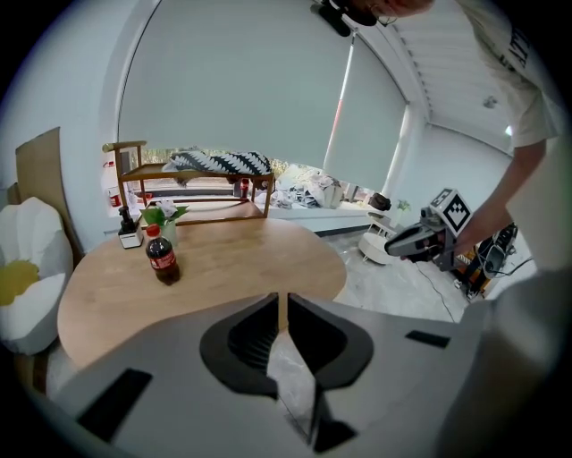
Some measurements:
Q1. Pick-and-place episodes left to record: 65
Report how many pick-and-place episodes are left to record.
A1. 65 episodes

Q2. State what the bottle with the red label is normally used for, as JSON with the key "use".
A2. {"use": "holding a drink"}

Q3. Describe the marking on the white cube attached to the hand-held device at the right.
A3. a black-and-white square marker

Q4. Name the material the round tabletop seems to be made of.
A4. wood

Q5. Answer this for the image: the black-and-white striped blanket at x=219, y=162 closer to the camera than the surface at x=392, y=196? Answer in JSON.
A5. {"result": true}

